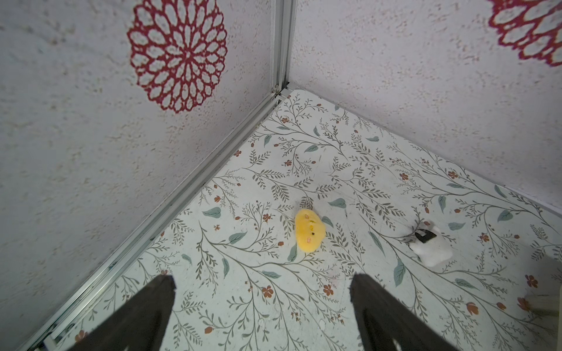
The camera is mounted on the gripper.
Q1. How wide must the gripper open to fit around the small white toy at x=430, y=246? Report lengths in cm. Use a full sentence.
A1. The small white toy at x=430, y=246 measures 5 centimetres across.

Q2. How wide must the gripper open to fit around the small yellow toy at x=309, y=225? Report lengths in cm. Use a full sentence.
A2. The small yellow toy at x=309, y=225 measures 5 centimetres across.

